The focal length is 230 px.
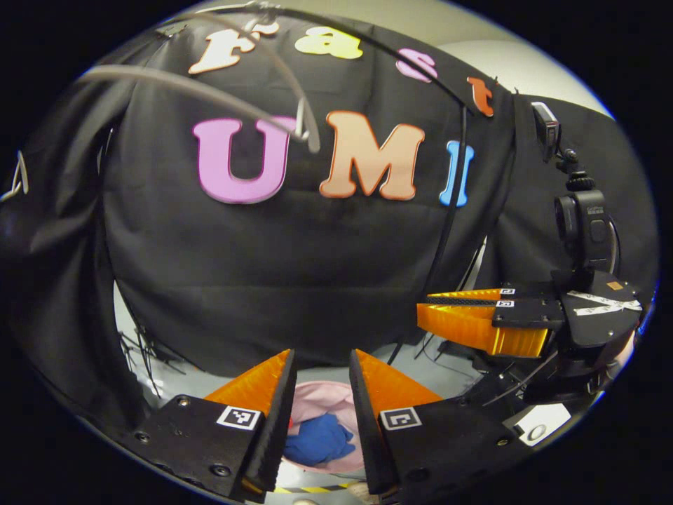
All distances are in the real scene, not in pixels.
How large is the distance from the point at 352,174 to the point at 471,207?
49.9 cm

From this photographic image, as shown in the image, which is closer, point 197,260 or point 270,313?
point 197,260

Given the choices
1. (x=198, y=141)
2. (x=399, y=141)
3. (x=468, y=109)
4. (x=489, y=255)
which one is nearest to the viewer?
(x=468, y=109)

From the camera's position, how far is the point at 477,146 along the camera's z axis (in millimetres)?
649

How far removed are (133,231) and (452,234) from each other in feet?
3.403

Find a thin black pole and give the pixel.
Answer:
[448, 217]

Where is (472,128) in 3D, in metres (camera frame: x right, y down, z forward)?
(0.545, -0.555, 0.631)

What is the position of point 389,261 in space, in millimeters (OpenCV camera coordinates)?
(160, 32, 663)

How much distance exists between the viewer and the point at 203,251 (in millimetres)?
491

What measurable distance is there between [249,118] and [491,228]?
921 millimetres

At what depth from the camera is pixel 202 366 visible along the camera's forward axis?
68.8 centimetres

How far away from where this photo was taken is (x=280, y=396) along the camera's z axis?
0.083 meters

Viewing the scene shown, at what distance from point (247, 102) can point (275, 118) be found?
10.4 cm

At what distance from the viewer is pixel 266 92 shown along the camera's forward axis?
0.422 metres

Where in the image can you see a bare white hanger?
(191, 85)

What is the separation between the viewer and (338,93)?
0.458 metres

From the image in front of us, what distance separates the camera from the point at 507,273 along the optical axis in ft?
2.382

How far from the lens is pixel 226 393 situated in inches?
3.08

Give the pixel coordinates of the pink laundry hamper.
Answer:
(325,396)

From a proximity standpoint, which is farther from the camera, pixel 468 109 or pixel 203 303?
pixel 203 303
